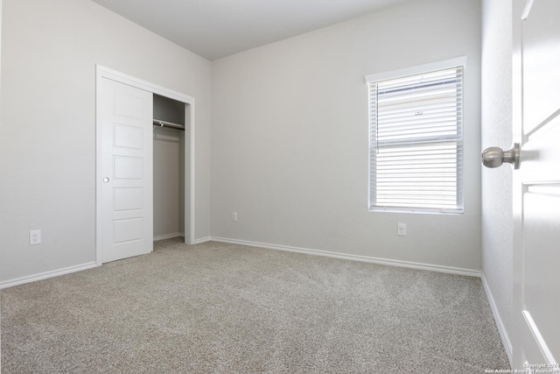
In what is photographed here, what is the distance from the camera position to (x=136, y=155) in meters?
3.43

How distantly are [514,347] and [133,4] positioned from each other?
3.95 meters

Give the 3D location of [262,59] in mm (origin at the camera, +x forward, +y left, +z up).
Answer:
(3889, 234, 1753)

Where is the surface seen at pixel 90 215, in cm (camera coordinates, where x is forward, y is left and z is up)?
(296, 198, -30)

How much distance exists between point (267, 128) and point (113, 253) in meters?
2.38

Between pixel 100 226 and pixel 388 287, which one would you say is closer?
pixel 388 287

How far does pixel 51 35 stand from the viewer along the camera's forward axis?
2652mm

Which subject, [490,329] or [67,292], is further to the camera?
[67,292]

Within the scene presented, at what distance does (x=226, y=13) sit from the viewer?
10.5 ft

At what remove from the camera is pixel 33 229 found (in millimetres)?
2539

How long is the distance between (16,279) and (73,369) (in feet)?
5.70

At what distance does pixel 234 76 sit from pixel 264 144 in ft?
3.89

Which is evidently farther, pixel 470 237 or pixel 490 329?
pixel 470 237

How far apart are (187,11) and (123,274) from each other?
9.37 ft

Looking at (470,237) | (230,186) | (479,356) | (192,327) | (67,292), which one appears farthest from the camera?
(230,186)

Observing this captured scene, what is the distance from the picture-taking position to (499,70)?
5.44ft

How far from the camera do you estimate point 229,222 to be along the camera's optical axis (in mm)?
4199

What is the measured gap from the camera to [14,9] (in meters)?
2.42

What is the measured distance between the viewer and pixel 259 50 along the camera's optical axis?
3.92 m

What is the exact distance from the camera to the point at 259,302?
2.02 meters

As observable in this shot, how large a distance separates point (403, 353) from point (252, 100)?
11.2 feet

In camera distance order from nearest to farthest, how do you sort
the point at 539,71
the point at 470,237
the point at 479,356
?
the point at 539,71, the point at 479,356, the point at 470,237

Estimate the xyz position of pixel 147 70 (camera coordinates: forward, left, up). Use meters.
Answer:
(3.53, 1.65, 1.45)
